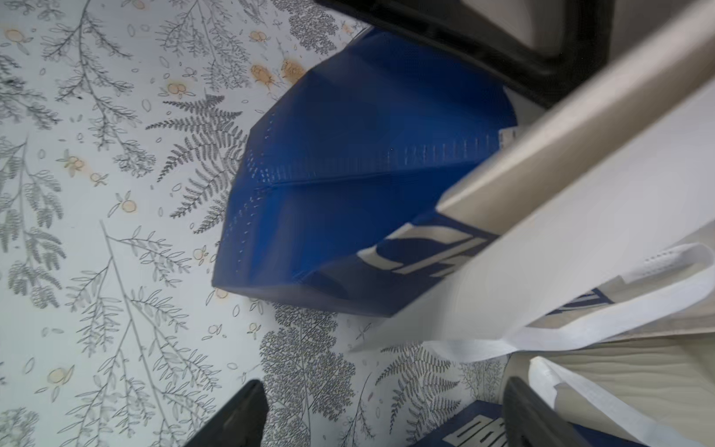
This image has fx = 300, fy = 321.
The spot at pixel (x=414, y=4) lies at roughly 7.2 cm from the camera.
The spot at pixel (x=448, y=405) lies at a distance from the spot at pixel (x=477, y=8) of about 34.5 cm.
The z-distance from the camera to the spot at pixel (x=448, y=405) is 31.5 cm.
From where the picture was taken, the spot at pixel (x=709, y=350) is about 20.4 cm away.
